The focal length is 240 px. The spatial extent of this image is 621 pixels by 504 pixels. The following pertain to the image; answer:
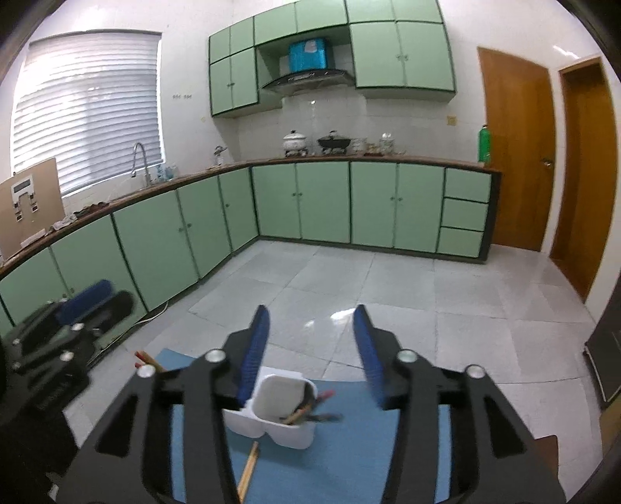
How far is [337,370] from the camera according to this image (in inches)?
37.99

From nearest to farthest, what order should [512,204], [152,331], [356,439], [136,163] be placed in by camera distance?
[356,439]
[152,331]
[136,163]
[512,204]

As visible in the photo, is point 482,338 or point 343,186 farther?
point 343,186

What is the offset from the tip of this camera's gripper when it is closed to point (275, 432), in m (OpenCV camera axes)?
(-0.047, 0.192, 0.112)

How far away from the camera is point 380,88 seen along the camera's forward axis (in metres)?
1.440

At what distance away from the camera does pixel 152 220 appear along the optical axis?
1211 mm

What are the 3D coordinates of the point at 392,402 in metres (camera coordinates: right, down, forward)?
(0.029, 0.052, 0.069)

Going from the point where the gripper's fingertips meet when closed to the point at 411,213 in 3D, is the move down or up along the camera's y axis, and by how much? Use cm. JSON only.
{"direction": "up", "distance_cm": 35.1}

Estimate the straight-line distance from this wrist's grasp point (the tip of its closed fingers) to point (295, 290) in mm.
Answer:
1425

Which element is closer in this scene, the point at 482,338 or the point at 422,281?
the point at 482,338

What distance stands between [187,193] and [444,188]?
5.935 ft

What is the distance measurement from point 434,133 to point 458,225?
89.3 cm

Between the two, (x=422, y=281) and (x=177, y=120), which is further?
(x=177, y=120)

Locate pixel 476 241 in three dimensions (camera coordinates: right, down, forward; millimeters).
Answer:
(1285, -100, 1534)

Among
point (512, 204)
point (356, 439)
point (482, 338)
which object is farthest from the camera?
point (512, 204)

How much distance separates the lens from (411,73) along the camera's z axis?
4.132 feet

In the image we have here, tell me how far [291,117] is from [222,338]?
216.5 cm

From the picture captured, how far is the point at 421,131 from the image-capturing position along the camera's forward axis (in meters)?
1.786

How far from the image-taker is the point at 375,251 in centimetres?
194.4

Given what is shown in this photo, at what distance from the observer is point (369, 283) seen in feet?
5.072

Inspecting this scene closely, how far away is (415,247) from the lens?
5.838ft

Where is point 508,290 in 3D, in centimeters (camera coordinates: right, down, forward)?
(140.5, 26.0, 125.0)

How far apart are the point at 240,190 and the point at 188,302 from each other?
1060mm

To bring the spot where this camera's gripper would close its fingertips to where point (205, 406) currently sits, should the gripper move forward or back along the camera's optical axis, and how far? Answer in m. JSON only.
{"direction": "back", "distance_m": 0.074}

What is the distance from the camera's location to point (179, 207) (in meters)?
1.389

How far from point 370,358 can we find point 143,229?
149.7 cm

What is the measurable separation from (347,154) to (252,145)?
1280mm
